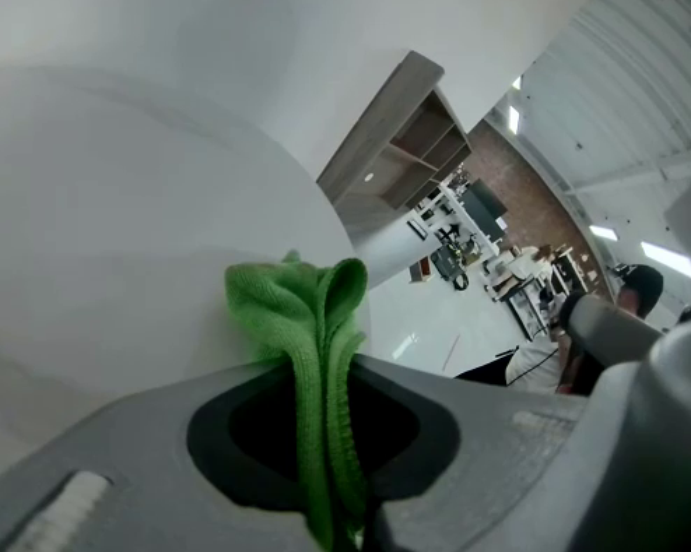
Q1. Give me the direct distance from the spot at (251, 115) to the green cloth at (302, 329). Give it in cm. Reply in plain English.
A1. The distance from the spot at (251, 115) to the green cloth at (302, 329) is 52.2 centimetres.

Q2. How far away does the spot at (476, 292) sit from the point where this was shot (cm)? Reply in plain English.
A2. The spot at (476, 292) is at a depth of 330.2 centimetres.

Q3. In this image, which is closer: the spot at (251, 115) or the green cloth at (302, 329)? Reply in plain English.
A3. In the depth comparison of the spot at (251, 115) and the green cloth at (302, 329), the closer one is the green cloth at (302, 329).

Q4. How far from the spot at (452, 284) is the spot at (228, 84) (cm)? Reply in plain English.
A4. Taking depth into account, the spot at (228, 84) and the spot at (452, 284) are 317.5 centimetres apart.

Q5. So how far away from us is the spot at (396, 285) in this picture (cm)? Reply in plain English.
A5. The spot at (396, 285) appears at a camera distance of 207.4 centimetres.

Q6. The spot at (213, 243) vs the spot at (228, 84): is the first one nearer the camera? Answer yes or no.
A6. yes

